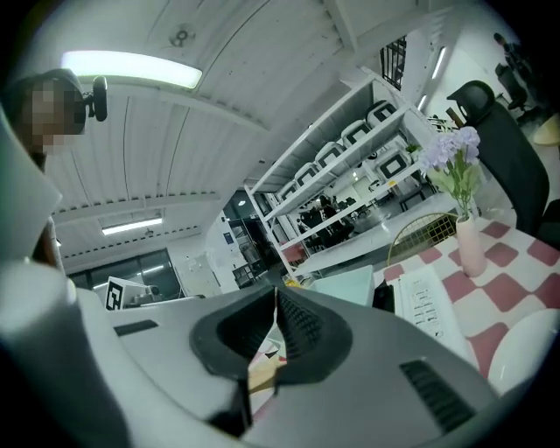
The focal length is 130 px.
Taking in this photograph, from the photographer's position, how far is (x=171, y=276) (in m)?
3.24

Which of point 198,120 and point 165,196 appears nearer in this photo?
point 198,120

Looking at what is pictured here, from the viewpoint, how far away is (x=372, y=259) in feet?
4.79

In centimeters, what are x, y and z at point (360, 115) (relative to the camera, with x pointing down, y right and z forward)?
(-123.0, 92.1, 113.2)

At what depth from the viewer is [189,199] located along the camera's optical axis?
99.68 inches

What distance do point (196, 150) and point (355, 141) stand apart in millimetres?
2188

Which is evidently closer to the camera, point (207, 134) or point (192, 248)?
point (207, 134)

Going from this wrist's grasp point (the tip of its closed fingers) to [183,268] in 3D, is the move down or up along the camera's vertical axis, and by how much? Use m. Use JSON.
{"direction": "down", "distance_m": 1.334}

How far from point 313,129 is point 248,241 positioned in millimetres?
4799

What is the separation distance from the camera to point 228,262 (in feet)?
14.07

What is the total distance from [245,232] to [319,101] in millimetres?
5096

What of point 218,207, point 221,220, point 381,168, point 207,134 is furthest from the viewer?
point 221,220

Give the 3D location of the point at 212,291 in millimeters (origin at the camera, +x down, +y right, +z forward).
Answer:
(2082, -2017, 3475)

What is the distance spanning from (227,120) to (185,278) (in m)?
4.11

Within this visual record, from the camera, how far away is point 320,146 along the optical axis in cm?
147.8

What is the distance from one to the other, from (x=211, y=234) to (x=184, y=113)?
13.207 feet

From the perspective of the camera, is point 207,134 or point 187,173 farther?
point 187,173

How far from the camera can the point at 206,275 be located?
12.001 feet

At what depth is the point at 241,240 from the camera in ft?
16.95

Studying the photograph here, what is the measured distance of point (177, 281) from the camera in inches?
128.51

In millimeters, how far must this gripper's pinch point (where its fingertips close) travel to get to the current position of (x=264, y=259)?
5437

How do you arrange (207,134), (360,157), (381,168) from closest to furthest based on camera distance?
(381,168)
(360,157)
(207,134)

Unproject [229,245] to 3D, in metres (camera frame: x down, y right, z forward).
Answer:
(0.848, -1.834, 4.689)

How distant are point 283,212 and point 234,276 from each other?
3430 millimetres

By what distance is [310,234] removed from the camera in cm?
134.4

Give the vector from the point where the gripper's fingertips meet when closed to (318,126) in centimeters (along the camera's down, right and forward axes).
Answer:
(-99.2, 39.2, 99.8)

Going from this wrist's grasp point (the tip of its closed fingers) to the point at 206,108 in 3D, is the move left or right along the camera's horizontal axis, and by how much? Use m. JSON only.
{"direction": "left", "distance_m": 0.797}
